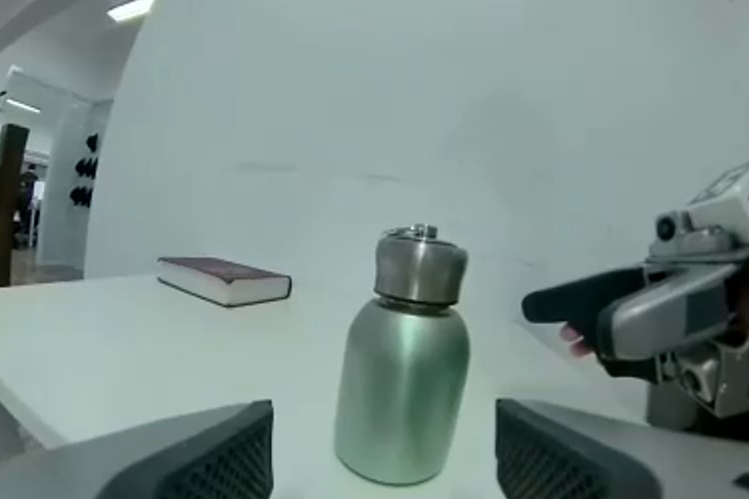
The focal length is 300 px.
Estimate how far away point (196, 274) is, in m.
0.461
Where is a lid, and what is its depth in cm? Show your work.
Position in the image: (418, 268)
Edges: (375, 256), (464, 269)
Apparent size = sqrt((464 - 375)^2 + (269 - 256)^2) = 90 px
True size ≈ 4.9 cm
Depth = focal length * true size / apparent size = 300 * 4.9 / 90 = 16.3 cm
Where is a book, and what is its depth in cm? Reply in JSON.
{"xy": [222, 282], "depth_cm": 43.9}
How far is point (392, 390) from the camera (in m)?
0.146
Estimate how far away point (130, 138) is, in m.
0.773
